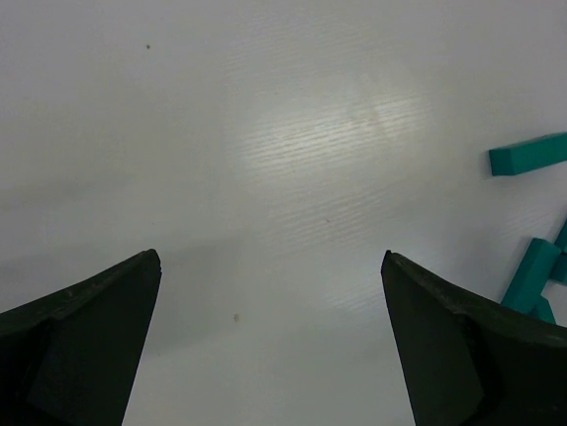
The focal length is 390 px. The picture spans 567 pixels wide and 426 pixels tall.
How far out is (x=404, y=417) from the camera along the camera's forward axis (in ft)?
1.15

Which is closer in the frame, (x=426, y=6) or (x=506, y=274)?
(x=426, y=6)

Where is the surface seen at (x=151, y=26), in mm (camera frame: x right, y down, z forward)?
(-93, -132, 273)

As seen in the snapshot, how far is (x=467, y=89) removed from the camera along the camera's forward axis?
0.34m

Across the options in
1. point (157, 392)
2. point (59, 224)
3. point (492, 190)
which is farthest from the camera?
point (492, 190)

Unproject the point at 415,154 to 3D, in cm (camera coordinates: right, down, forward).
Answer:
(11.2, -5.0, 33.0)

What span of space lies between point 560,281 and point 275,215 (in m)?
0.28

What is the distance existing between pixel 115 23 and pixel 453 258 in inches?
13.03

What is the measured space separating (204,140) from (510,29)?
28.9cm

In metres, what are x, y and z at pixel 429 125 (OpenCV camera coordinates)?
(0.126, -0.075, 0.331)

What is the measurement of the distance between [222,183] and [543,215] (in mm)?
308

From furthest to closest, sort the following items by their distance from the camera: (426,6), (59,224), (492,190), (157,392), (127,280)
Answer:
(492,190), (426,6), (157,392), (59,224), (127,280)

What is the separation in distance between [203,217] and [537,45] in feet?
1.11

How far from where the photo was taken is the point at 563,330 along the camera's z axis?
7.3 centimetres

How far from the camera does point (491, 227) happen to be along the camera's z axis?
1.166 ft

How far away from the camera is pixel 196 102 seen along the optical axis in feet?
0.93

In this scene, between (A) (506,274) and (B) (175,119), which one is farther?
(A) (506,274)

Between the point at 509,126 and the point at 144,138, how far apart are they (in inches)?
12.42

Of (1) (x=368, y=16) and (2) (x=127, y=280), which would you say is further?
(1) (x=368, y=16)

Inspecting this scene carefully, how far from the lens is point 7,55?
25.4 cm

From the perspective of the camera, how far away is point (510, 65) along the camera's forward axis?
0.34 metres

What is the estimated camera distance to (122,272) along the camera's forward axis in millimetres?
119

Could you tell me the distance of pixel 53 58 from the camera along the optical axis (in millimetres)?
260
